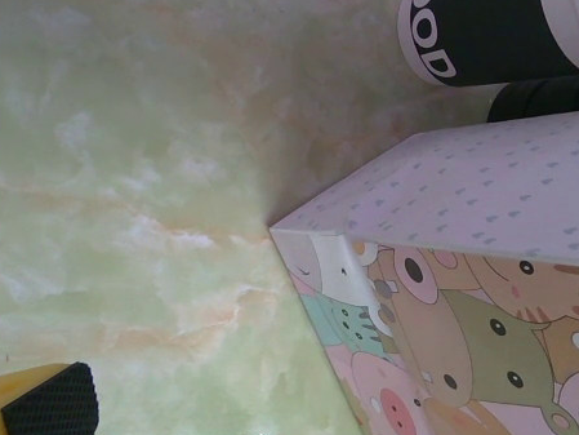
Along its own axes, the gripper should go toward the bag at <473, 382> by 4.6 centimeters to the right and 6.5 centimeters down.
